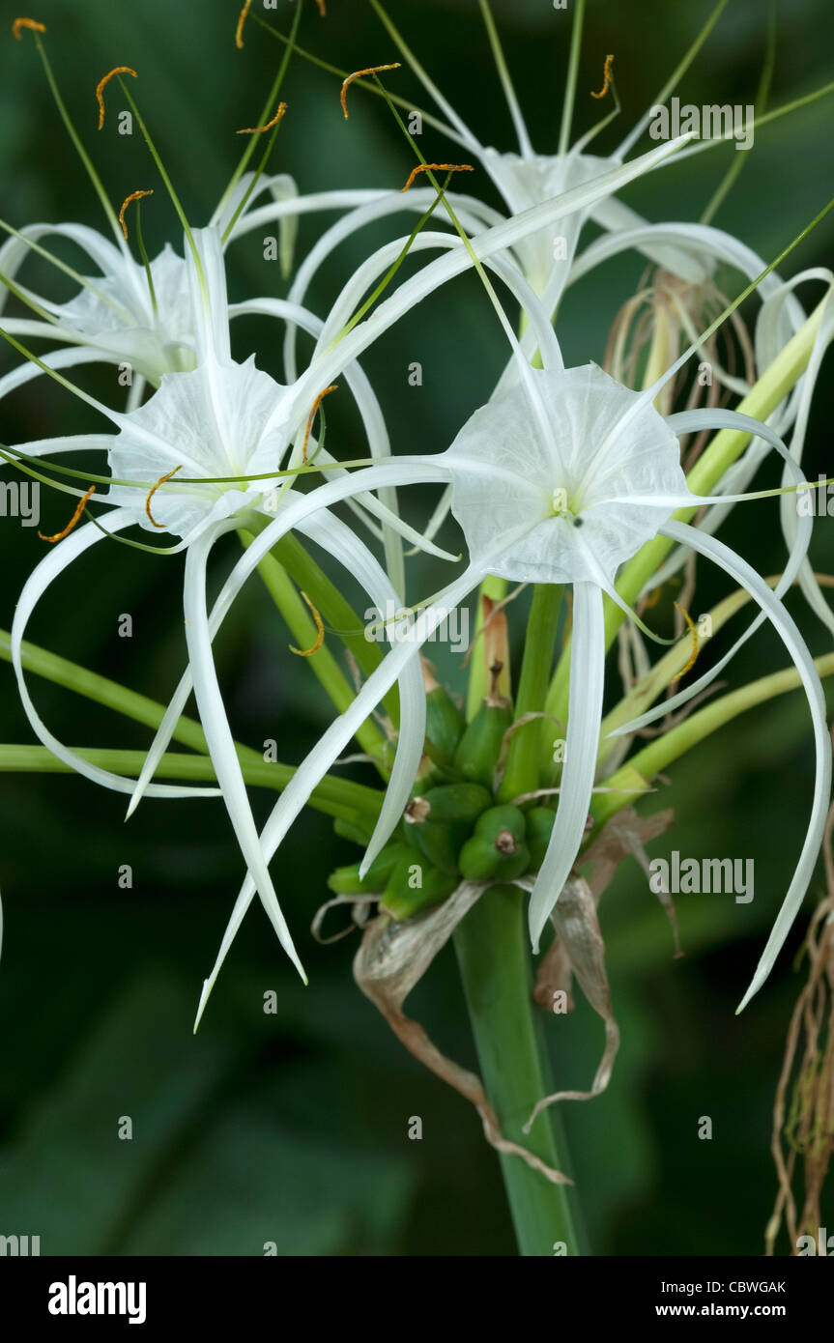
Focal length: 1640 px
the point at (442, 742) further than 60 cm from cam
Answer: no
What distance separates the thick green stalk located at (699, 484) from the green stem located at (513, 1064)?
Answer: 15.4 cm
When you look at this photo, can you tell me which of the two, the spider lily flower located at (579, 534) or the thick green stalk located at (699, 484), is positioned farther away from the camera that took it?
Answer: the thick green stalk
Which one is less deep in the scene, the white flower petal located at (819, 732) or the green stem located at (513, 1064)?
Answer: the white flower petal
